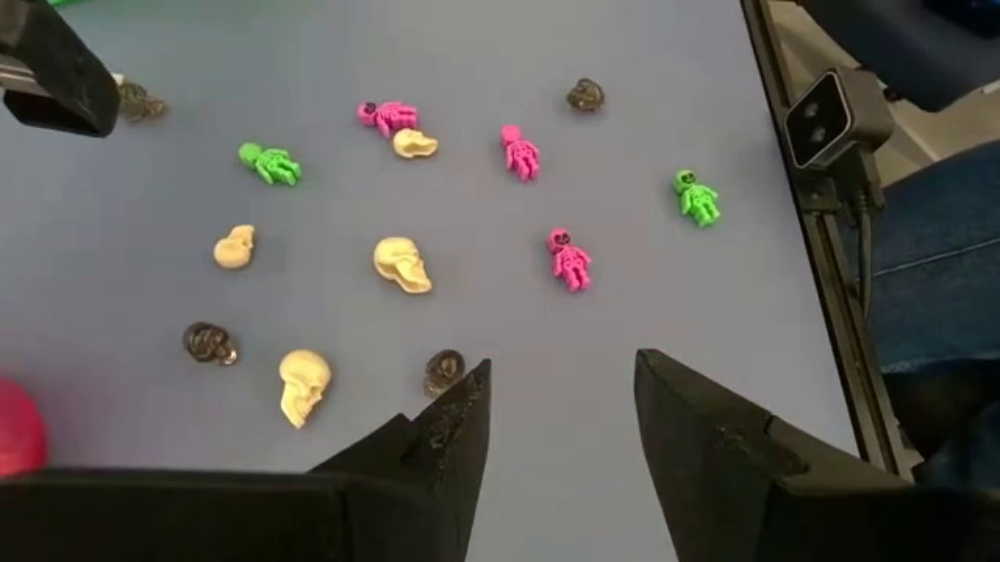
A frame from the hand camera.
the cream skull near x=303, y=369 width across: 22 mm.
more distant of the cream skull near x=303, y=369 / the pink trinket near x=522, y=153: The pink trinket.
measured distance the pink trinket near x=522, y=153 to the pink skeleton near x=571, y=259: 72 mm.
